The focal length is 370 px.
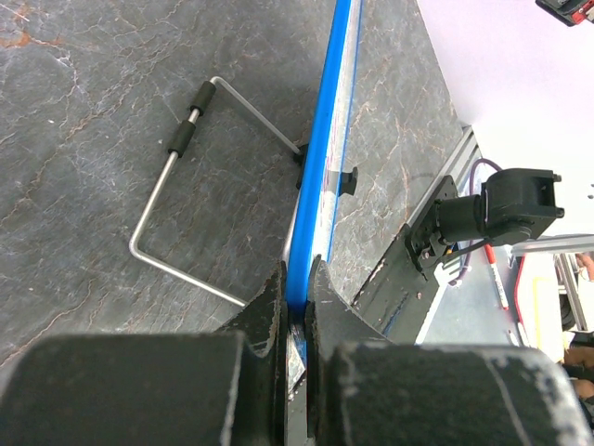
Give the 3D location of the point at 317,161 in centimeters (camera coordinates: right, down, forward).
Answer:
(0.5, -2.0, 11.4)

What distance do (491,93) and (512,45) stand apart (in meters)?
0.086

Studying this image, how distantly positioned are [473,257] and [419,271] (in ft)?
0.690

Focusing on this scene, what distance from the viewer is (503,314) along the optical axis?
2.316 ft

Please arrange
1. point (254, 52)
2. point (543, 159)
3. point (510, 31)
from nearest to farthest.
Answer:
point (254, 52)
point (510, 31)
point (543, 159)

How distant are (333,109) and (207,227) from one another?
16.7 cm

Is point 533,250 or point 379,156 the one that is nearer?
point 379,156

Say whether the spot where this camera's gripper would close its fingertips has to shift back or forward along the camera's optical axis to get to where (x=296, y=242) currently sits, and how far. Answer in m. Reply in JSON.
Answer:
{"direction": "back", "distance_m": 0.046}

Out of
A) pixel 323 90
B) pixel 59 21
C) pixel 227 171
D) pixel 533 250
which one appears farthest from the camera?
pixel 533 250

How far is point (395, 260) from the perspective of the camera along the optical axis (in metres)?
0.445

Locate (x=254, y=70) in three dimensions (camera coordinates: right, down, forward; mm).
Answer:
(-43, -136, 321)

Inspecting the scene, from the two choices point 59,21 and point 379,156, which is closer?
point 59,21

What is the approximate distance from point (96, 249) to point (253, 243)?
116 millimetres

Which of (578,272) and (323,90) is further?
(578,272)

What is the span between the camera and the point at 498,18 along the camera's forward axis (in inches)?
23.68

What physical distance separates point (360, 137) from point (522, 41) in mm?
401

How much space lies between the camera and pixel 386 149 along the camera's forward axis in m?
0.472

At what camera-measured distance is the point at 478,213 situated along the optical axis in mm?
469

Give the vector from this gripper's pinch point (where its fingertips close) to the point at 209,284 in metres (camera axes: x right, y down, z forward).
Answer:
(-0.064, 0.024, 0.109)

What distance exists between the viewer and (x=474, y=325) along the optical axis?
593 mm

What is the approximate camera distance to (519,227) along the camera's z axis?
42.6cm

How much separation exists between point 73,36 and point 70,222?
0.371 feet

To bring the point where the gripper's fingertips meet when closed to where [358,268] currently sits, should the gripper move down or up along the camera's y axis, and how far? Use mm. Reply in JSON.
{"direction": "down", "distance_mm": 28}

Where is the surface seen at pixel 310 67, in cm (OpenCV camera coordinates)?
(0.8, -16.4, 38.1)

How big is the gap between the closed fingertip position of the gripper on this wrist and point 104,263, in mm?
129

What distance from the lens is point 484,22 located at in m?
0.615

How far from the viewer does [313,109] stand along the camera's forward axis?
37.3cm
